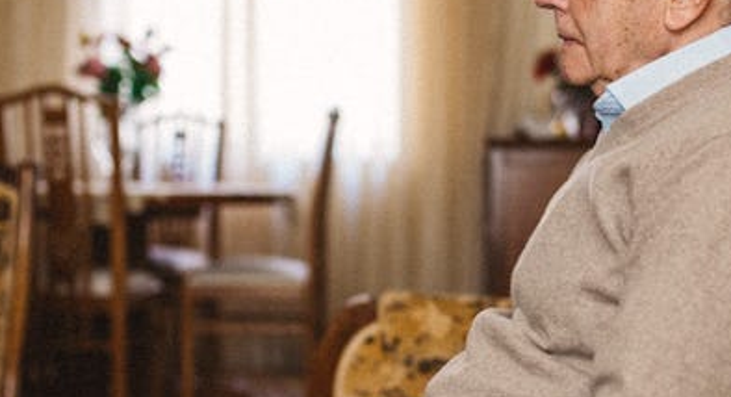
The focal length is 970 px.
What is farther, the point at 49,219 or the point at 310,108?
the point at 310,108

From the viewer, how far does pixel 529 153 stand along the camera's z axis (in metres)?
3.13

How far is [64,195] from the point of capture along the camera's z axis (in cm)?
302

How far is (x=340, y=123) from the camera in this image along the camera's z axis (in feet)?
14.4

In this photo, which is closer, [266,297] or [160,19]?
[266,297]

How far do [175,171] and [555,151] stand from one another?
66.0 inches

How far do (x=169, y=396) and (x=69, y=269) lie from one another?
73 centimetres

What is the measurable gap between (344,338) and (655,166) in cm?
86

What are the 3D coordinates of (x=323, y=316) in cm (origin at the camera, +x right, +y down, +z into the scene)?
(-15, 42, 346)

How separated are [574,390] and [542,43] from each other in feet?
11.7

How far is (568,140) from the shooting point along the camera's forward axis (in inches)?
123

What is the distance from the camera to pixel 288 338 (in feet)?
14.5

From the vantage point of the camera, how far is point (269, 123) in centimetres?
440

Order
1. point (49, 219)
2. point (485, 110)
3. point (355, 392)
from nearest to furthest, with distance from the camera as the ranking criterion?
1. point (355, 392)
2. point (49, 219)
3. point (485, 110)

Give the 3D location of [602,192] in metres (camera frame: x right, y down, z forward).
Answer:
(0.22, -0.01, 0.91)

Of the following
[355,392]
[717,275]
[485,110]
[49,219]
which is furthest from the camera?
[485,110]

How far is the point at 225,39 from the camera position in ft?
14.4

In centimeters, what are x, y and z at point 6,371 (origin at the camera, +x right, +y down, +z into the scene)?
(-70, 34, 191)

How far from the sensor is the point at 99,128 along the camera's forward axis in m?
4.36

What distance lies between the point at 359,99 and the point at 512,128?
70cm

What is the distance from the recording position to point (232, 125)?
4420 mm

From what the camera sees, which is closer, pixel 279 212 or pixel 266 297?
pixel 266 297

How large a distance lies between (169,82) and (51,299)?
60.8 inches
